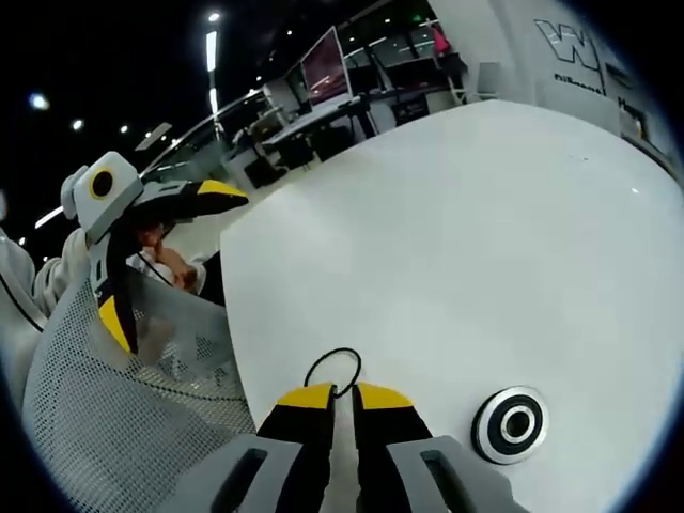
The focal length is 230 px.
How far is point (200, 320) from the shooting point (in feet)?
0.72

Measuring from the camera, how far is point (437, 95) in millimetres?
1592

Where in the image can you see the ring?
[319, 362]

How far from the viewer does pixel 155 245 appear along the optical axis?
0.18 meters

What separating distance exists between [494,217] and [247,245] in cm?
33.7

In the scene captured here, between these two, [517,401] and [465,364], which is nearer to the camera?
[517,401]

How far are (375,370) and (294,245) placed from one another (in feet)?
0.62

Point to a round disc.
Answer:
(513,424)

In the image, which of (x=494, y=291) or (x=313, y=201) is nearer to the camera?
(x=494, y=291)

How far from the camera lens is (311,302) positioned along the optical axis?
0.20 metres

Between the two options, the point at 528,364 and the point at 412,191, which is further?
the point at 412,191

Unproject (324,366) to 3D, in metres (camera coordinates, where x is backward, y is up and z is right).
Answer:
(-0.151, -0.067, -0.015)

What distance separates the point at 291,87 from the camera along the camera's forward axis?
360.0cm

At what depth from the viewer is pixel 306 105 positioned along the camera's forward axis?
13.007 feet

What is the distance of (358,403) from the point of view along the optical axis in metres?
0.08

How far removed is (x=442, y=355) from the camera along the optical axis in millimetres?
125

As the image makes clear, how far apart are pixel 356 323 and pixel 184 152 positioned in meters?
5.63

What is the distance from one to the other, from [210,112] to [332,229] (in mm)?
5391

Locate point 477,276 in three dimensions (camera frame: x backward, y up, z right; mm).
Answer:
(-152, -4, 101)
